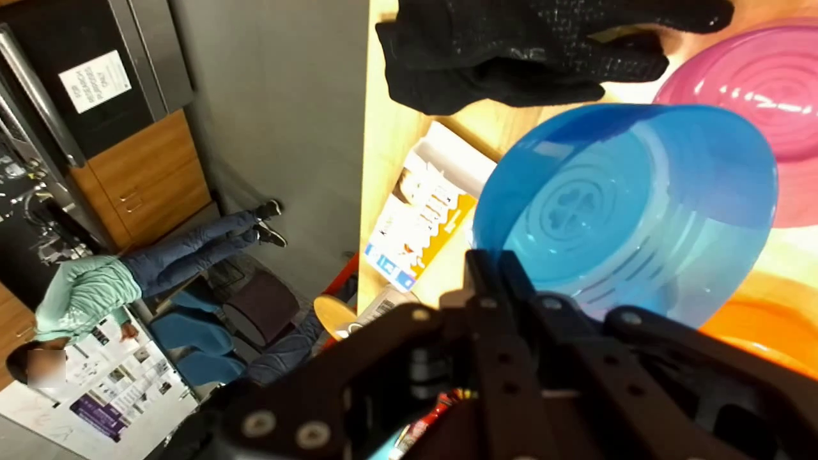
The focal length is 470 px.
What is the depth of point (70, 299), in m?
3.243
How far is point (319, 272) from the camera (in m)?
3.558
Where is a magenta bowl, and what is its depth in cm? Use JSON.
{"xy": [760, 90], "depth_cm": 27.7}
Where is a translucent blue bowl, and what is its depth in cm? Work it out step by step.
Location: (578, 198)
Endpoints: (480, 197), (772, 223)
Span in pixels = sqrt((772 - 480)**2 + (223 - 197)**2) = 293 px
Real span ~ 11.6 cm
Distance from the camera = focal length * real span / span in pixels = 470 * 11.6 / 293 = 18.6 cm
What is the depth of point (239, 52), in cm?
237.2
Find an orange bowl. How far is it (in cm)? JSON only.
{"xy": [773, 329], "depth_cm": 34.9}
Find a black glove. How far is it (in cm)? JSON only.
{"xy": [486, 58], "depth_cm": 31.4}
